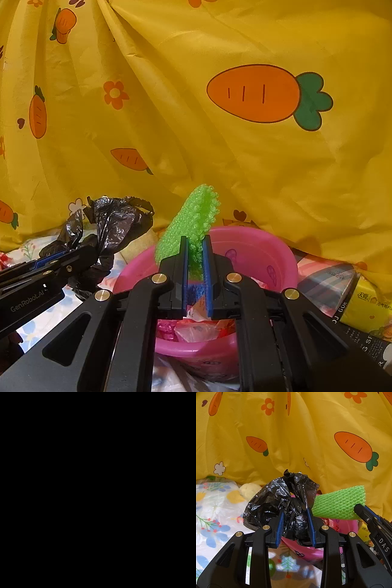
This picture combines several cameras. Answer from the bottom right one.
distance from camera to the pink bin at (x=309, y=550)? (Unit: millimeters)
Looks like 143 millimeters.
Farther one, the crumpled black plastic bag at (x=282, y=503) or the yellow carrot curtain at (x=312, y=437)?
The yellow carrot curtain is more distant.
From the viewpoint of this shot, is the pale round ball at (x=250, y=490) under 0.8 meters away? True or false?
true
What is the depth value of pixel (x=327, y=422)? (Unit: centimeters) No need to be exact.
22 centimeters from the camera.
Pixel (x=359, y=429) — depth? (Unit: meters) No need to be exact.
Close to 0.17 meters.
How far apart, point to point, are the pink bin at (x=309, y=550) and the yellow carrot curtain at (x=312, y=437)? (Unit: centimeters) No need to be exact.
Around 33 centimeters, point to point.
